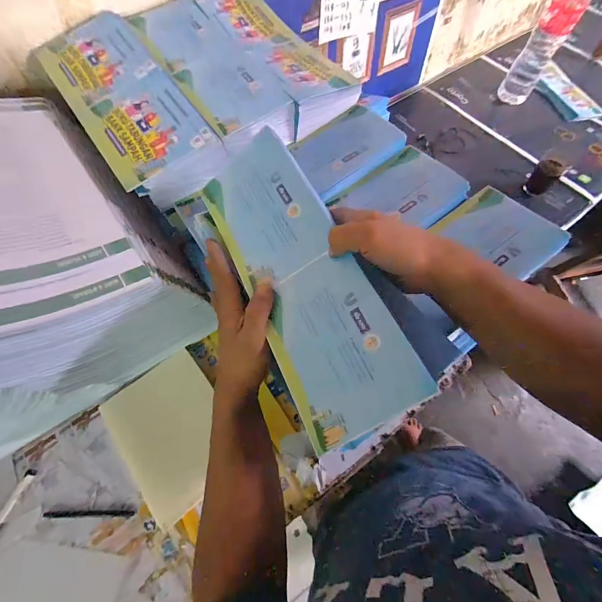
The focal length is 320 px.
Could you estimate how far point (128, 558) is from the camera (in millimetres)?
469

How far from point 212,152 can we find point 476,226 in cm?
32.9

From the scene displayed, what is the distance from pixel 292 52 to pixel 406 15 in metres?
0.568

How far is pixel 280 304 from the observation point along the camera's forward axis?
30.2 cm

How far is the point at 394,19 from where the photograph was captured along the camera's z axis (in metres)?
0.780

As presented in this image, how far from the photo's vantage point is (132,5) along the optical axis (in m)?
0.487

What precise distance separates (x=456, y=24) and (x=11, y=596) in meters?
1.585

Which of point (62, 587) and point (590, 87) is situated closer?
point (62, 587)

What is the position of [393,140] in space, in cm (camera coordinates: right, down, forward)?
(12.9, -22.4, 42.9)

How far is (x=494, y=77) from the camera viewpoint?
958 millimetres

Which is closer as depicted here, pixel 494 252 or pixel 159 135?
pixel 494 252

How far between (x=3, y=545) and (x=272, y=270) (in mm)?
582

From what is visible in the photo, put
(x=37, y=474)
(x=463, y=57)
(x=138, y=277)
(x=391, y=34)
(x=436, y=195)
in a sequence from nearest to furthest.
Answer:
(x=138, y=277), (x=436, y=195), (x=37, y=474), (x=391, y=34), (x=463, y=57)

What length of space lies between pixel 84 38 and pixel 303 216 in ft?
1.480

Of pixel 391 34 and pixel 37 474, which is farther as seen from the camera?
pixel 391 34

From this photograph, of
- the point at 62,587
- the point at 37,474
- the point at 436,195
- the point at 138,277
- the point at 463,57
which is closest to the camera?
the point at 138,277

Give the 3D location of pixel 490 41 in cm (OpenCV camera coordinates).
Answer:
(66.7, -91.1, 105.7)

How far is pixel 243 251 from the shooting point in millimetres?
335

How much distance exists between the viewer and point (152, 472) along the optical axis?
52.7 centimetres

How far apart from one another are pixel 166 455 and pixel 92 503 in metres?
0.112

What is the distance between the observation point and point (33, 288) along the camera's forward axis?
29.7 centimetres

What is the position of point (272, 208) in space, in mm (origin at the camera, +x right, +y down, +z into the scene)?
(-29, -97, 328)

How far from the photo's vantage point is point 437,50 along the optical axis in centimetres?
94.2
